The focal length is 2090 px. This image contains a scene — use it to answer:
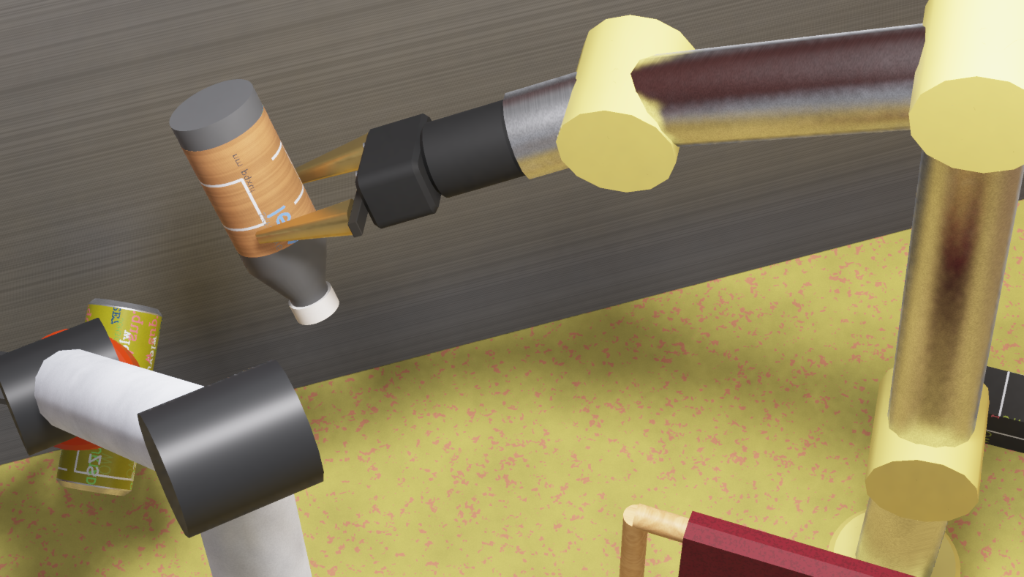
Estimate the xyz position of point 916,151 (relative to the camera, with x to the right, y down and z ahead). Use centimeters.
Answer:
(33.0, -11.2, 171.0)

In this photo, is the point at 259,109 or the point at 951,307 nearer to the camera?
the point at 951,307

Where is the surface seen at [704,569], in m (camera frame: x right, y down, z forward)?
(0.112, 0.163, 1.218)

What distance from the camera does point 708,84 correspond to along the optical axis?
3.858 feet

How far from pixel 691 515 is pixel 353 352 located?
0.541 meters

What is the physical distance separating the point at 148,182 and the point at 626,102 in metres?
0.405

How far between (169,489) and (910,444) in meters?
0.571

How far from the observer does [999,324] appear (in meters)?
1.645

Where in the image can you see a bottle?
[254, 192]

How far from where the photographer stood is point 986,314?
3.972 ft

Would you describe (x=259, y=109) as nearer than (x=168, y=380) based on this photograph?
No

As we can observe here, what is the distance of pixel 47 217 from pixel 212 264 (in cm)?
14.2

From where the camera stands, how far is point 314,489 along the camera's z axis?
5.121ft

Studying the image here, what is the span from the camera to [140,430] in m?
0.966

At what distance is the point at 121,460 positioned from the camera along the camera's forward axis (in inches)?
57.63

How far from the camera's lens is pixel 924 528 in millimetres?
1391

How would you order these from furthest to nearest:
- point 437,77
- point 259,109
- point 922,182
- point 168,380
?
point 437,77, point 259,109, point 922,182, point 168,380

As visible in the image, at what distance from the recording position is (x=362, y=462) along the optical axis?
157.5 cm
